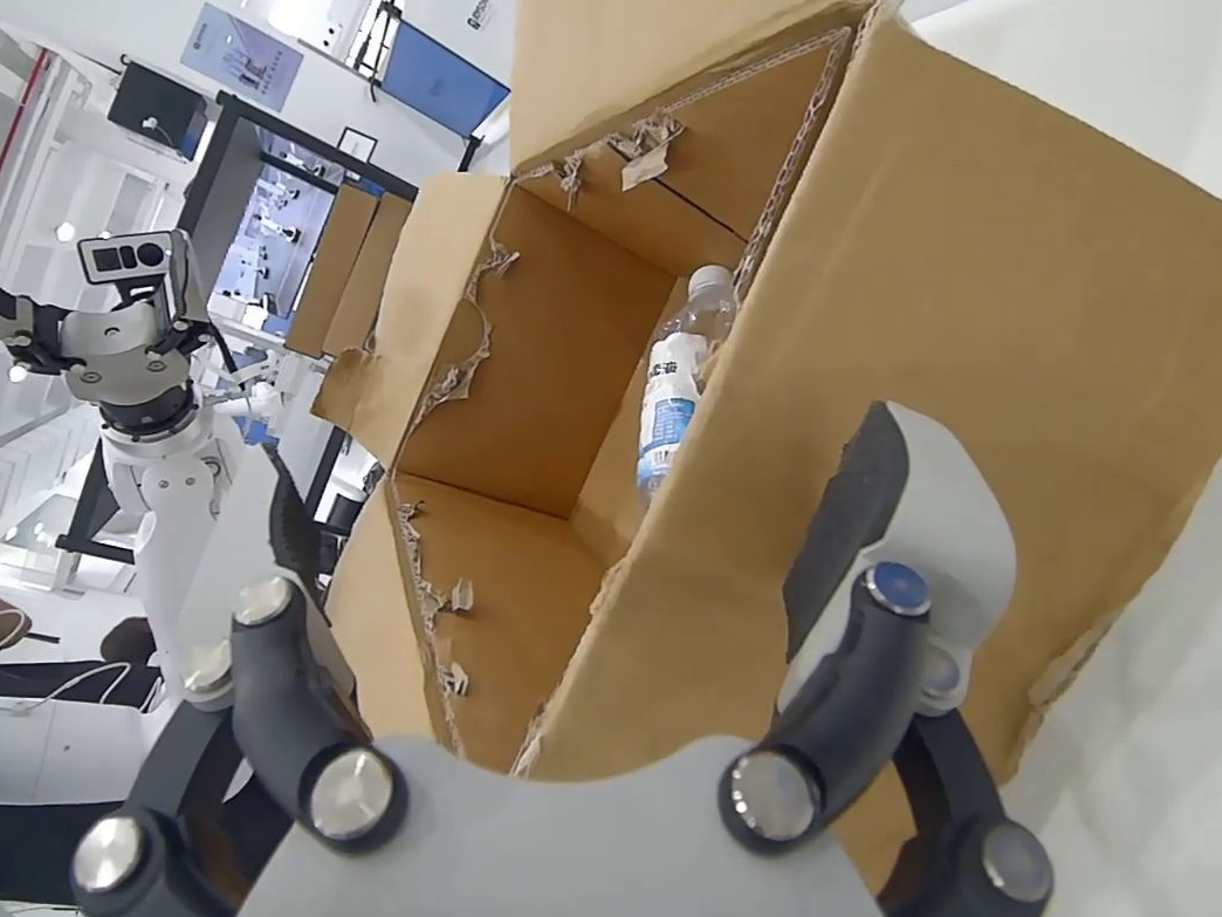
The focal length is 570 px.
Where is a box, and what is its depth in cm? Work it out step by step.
Pixel: (348, 274)
Opposite edges: (320, 356), (376, 196)
Size in pixels = sqrt((376 - 320)**2 + (356 - 196)**2) = 170 px
True size ~ 28.7 cm
Distance = focal length * true size / size in pixels = 570 * 28.7 / 170 = 96.2 cm
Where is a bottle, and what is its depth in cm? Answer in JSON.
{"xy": [680, 347], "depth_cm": 31.5}
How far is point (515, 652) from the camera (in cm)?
25.2
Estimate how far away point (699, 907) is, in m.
0.052
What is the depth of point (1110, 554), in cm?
14.2
